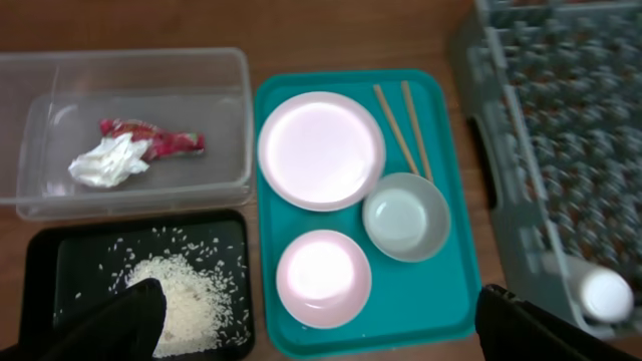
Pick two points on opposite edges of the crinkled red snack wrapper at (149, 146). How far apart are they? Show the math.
Actual size ≈ 5.0 cm
Opposite edges: (146, 161), (154, 125)
Apparent size = √((154 − 146)² + (161 − 125)²) = 37 px
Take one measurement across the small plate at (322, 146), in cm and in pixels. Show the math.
Actual size ≈ 18.3 cm
Opposite edges: (321, 91), (321, 211)
Apparent size = 211 − 91 = 120 px
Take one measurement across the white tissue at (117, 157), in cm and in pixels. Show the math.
Actual size ≈ 10.5 cm
Opposite edges: (75, 179), (150, 141)
Apparent size = √((150 − 75)² + (179 − 141)²) = 84 px
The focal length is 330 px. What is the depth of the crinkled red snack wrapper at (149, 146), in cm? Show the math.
Distance from the camera = focal length × actual size / apparent size = 330 × 5.0 / 37 = 44.6 cm
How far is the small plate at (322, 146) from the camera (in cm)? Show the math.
Distance from the camera = focal length × actual size / apparent size = 330 × 18.3 / 120 = 50.3 cm
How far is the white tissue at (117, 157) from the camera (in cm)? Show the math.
Distance from the camera = focal length × actual size / apparent size = 330 × 10.5 / 84 = 41.2 cm
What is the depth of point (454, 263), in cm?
48.0
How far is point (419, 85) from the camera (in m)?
0.543
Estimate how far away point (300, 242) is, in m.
0.423
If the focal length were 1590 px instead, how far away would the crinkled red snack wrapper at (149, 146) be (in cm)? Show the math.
Distance from the camera = focal length × actual size / apparent size = 1590 × 5.0 / 37 = 214.9 cm
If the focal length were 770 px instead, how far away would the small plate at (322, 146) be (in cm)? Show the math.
Distance from the camera = focal length × actual size / apparent size = 770 × 18.3 / 120 = 117.4 cm
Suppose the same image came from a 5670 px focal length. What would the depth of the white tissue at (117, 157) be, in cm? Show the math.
Distance from the camera = focal length × actual size / apparent size = 5670 × 10.5 / 84 = 708.8 cm
